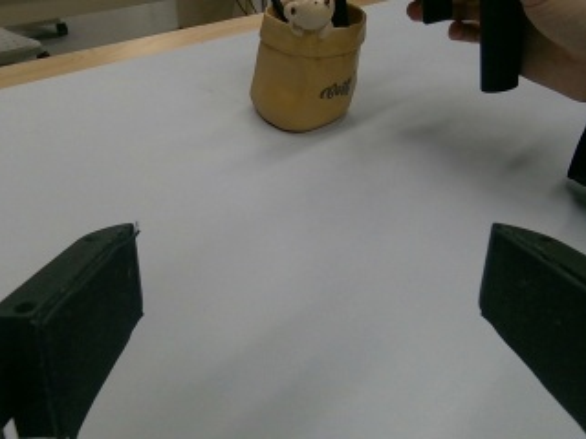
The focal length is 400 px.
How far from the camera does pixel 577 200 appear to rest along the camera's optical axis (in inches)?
11.18

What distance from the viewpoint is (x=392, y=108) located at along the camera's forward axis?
35.4 centimetres

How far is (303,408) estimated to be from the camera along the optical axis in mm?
165

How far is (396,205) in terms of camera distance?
0.262 metres

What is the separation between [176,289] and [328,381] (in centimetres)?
8.6

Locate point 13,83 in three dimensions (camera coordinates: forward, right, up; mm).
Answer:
(365, -269, 132)

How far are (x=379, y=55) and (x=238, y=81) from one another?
16.9cm

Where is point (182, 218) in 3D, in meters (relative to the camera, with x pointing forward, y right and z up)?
(0.235, -0.067, 0.001)

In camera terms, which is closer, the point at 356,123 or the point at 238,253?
the point at 238,253

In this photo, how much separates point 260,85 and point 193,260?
0.156m

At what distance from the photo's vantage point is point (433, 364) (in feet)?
0.607

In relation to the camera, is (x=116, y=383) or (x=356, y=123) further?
(x=356, y=123)

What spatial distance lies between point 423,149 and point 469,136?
5.0 centimetres

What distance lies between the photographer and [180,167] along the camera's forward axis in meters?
0.270

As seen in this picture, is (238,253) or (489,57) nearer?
(238,253)

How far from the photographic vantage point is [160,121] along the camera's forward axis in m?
0.308

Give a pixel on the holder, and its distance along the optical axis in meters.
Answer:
(306, 77), 0.281 meters

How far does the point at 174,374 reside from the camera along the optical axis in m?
0.169
